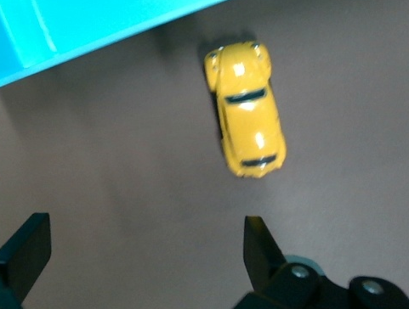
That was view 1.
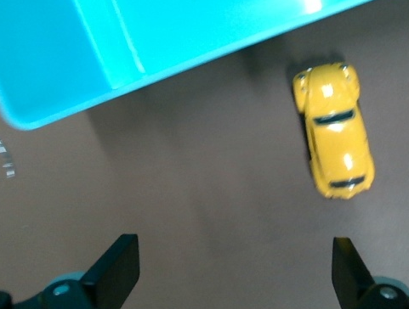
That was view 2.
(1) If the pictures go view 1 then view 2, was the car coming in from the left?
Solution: yes
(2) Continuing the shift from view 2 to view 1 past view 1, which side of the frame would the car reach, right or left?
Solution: left
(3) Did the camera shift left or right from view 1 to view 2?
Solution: left
